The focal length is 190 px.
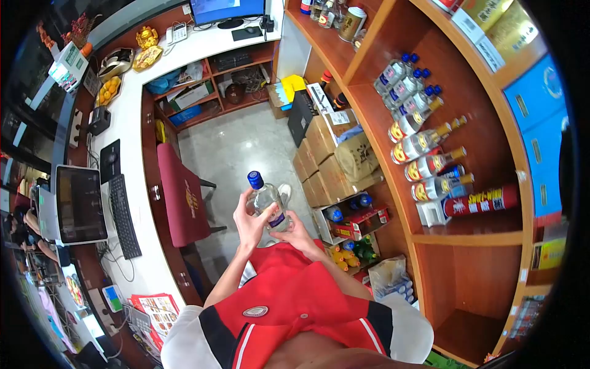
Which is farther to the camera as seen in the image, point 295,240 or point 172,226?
point 172,226

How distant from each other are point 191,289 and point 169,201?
51.0 centimetres

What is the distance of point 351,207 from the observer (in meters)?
1.255

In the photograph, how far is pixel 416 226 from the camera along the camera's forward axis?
0.570m

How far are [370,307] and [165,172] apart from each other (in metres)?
0.769

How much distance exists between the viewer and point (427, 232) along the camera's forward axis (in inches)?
21.61

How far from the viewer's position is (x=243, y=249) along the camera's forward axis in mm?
413

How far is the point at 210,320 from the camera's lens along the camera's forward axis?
214mm

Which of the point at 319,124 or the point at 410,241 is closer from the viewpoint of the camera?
the point at 410,241

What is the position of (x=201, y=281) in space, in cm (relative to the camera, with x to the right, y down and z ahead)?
(-53.1, 68.0, 96.6)

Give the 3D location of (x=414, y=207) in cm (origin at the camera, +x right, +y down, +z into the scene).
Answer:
(48.3, 12.7, 58.1)

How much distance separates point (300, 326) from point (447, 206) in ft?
2.009

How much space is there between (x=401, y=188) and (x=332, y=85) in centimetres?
93.9

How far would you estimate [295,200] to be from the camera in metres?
1.552

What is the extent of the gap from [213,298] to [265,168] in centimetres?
129.5

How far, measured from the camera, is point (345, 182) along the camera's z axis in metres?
0.916

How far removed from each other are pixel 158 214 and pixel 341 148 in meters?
0.974

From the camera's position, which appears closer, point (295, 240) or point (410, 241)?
point (295, 240)

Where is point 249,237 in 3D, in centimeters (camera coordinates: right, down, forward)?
(-8.3, 14.7, 41.6)

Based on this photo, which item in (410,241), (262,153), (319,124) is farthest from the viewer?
(262,153)

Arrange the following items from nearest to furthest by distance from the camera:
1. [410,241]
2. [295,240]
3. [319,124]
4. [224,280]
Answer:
[224,280] → [295,240] → [410,241] → [319,124]

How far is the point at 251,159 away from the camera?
160.7 cm

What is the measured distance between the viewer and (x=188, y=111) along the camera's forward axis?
1458 mm
